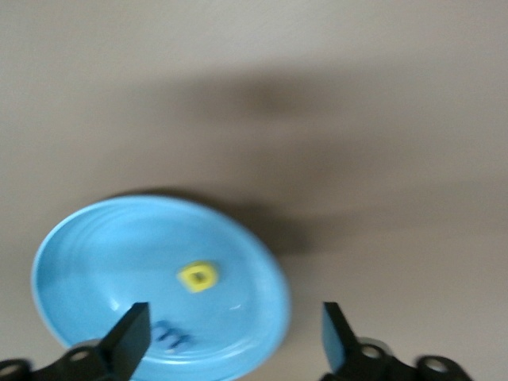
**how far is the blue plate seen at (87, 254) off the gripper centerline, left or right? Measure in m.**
0.121 m to the left

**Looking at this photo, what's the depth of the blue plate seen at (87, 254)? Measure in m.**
0.238 m

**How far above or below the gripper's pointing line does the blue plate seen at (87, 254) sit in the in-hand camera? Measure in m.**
0.009 m up

